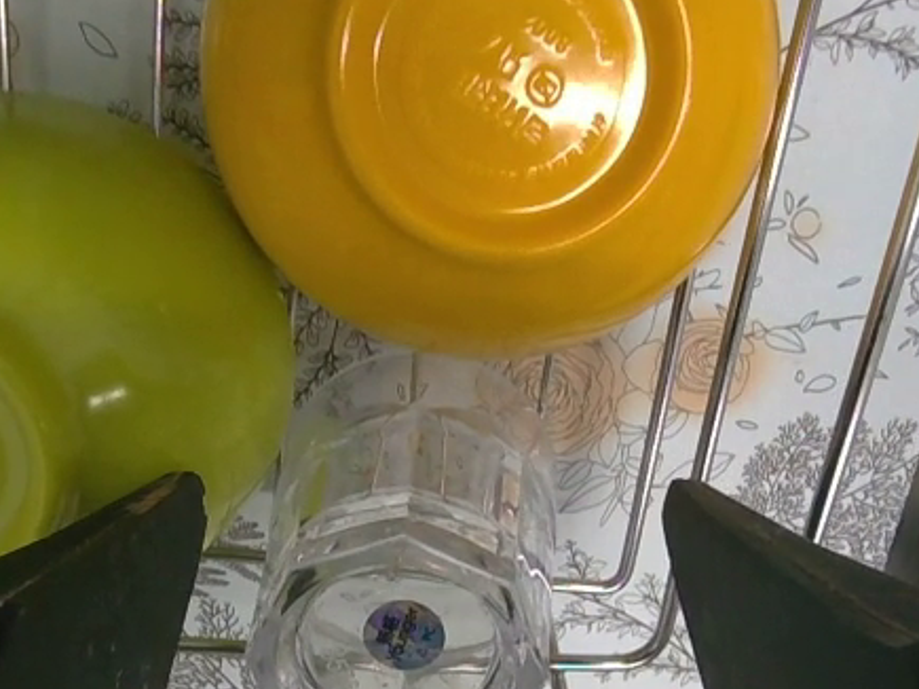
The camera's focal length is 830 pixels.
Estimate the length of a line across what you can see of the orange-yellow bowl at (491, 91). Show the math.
Physical size ≈ 9.3 cm
Edges: (210, 117), (770, 117)
Size in the image = 770 − 210 = 560 px
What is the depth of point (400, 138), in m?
0.117
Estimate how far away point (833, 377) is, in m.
0.222
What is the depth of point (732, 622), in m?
0.116
